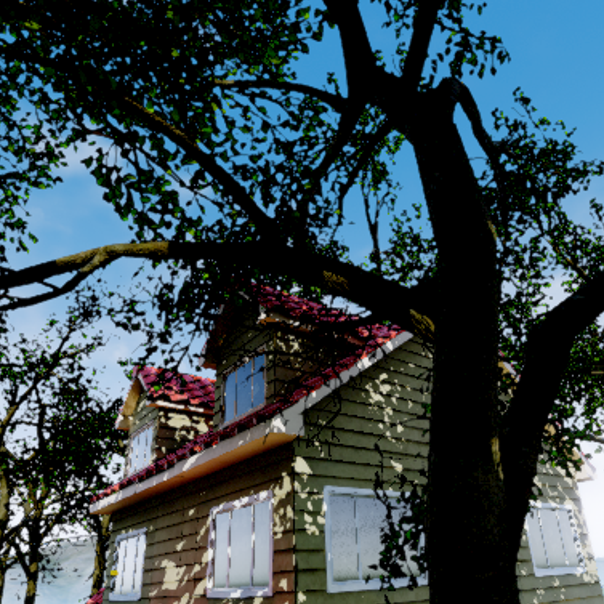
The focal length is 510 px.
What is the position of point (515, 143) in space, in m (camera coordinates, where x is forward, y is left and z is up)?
(9.79, -4.08, 2.96)

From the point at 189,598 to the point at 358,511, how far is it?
351cm

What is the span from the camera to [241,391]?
900 centimetres

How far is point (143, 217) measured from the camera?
8.64m

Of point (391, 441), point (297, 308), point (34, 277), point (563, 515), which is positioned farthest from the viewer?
point (563, 515)

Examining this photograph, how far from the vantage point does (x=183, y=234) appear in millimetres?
10026

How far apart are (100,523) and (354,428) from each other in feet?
66.1

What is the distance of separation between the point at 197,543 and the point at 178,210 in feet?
19.0

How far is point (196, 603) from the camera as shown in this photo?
8.20 meters

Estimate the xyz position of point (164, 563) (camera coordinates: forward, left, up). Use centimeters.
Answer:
(962, 262, -505)

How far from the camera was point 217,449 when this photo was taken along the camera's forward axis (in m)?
7.97

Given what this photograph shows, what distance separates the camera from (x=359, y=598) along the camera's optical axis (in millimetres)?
6685

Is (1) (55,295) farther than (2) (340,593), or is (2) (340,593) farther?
(2) (340,593)

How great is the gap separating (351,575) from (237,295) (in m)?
4.20

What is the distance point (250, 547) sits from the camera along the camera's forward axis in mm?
7426

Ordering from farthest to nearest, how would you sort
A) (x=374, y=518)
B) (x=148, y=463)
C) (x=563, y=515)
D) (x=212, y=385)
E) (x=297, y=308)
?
(x=212, y=385) → (x=148, y=463) → (x=563, y=515) → (x=297, y=308) → (x=374, y=518)

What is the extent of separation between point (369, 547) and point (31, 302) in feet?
17.9

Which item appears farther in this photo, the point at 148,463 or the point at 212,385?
the point at 212,385

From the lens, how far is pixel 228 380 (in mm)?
9545

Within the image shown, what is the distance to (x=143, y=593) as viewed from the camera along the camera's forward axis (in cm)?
1004

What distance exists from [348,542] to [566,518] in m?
6.32

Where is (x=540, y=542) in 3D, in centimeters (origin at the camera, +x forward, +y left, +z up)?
(957, -485, -489)

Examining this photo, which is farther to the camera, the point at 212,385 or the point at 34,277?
the point at 212,385
